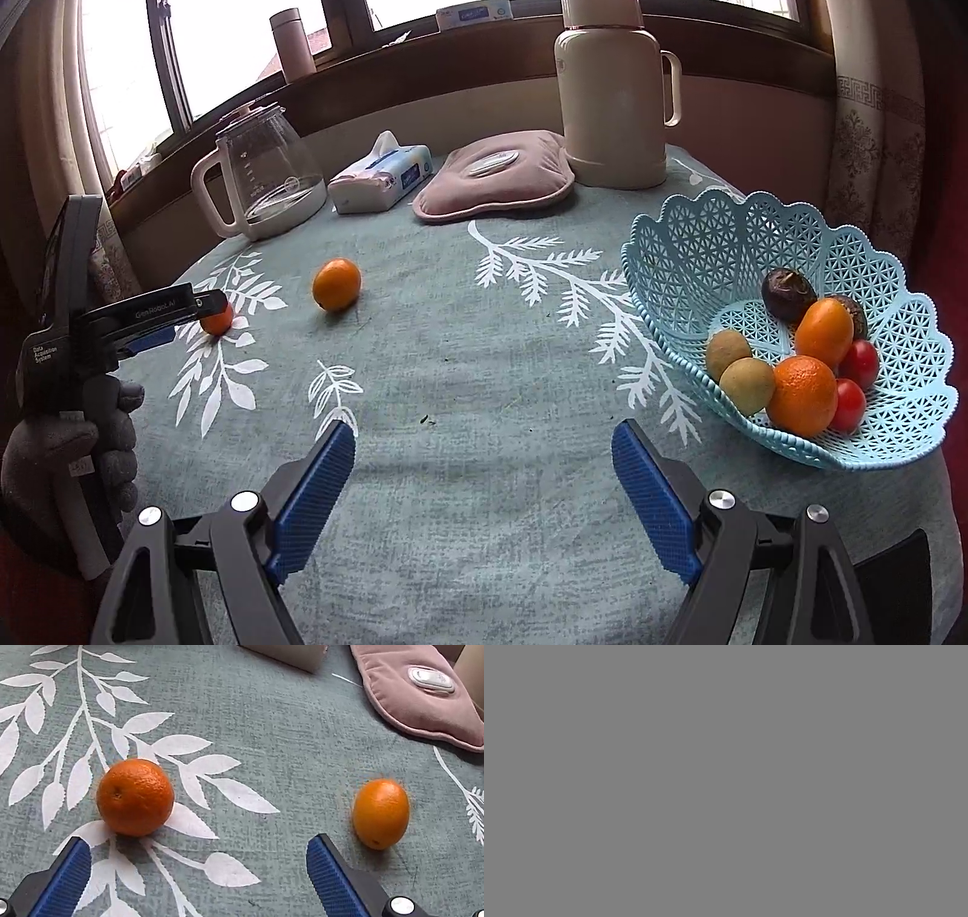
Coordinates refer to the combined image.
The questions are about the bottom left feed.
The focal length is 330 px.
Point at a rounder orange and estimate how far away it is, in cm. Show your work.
Position in the image: (135, 797)
Opposite edges: (97, 809), (172, 787)
Apparent span = √((172 − 97)² + (809 − 787)²) = 78 px
Actual span ≈ 3.9 cm
Distance = focal length × actual span ÷ apparent span = 330 × 3.9 ÷ 78 = 16.5 cm
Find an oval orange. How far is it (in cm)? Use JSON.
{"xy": [381, 812], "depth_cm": 16.6}
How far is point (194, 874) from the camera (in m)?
0.16
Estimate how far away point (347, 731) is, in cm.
25.0
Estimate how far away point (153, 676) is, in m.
0.27
